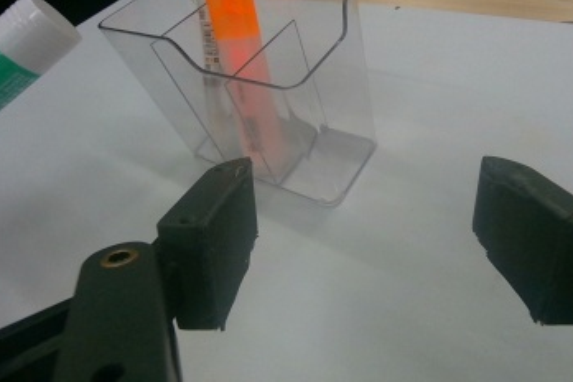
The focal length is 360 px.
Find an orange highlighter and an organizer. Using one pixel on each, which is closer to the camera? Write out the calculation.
Orange highlighter: pixel (237, 15), depth ≈ 18.5 cm
Organizer: pixel (279, 111), depth ≈ 15.7 cm
Comparison: 15.7 < 18.5
Closer: organizer
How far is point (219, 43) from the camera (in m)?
0.195
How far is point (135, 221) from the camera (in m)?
0.232
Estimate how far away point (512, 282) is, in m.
0.086
